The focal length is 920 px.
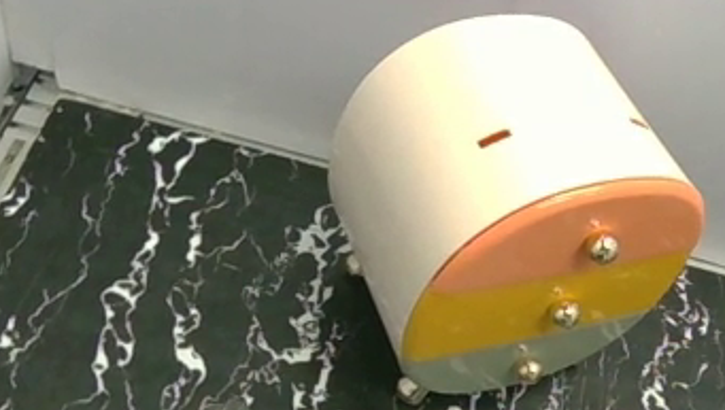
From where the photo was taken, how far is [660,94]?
0.787 m

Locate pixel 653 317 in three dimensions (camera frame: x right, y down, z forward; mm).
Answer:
(272, 104, 824)

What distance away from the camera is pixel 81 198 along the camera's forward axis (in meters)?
0.801

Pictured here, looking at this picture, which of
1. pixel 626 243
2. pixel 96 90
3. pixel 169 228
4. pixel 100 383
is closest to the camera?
pixel 626 243

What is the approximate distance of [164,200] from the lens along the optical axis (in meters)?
0.815

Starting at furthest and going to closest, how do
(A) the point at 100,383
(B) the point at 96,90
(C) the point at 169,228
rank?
(B) the point at 96,90 → (C) the point at 169,228 → (A) the point at 100,383

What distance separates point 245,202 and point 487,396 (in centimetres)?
27.0

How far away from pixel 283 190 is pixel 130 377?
22.6cm

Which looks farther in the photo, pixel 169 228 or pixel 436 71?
pixel 169 228

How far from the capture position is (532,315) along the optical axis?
2.087ft

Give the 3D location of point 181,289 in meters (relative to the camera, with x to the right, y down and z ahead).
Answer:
(-0.139, 0.069, 0.758)

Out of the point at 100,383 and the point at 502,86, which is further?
the point at 100,383

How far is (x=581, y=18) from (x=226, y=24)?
295 millimetres

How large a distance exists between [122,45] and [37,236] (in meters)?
0.187

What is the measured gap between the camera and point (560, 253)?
587 mm

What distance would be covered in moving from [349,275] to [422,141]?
0.714ft

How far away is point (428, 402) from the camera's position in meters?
0.727

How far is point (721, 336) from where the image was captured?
2.703ft

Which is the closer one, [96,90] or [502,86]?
[502,86]

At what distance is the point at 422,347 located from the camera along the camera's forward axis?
2.057ft

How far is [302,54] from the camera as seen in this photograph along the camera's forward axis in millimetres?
823

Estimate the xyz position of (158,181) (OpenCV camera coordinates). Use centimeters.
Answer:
(-16.8, -1.7, 82.8)

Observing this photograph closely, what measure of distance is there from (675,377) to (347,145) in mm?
362
